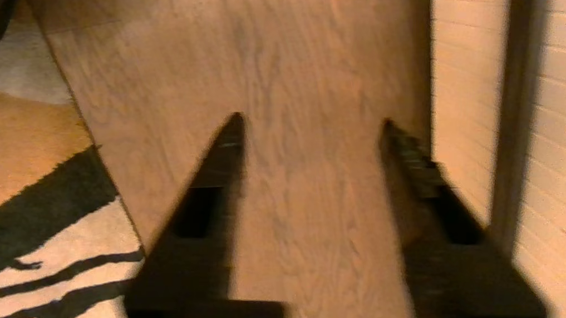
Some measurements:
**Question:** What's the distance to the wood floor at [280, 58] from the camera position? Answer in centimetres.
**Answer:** 50.3 centimetres or so.

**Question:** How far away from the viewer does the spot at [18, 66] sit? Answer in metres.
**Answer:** Looks like 0.443 metres.

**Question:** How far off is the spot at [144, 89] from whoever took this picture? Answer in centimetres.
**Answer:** About 48.6 centimetres.

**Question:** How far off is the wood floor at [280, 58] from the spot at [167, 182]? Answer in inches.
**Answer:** I get 9.9 inches.

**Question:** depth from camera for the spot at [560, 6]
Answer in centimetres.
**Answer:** It's 21.9 centimetres away.

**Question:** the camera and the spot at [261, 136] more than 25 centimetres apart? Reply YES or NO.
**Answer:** YES.

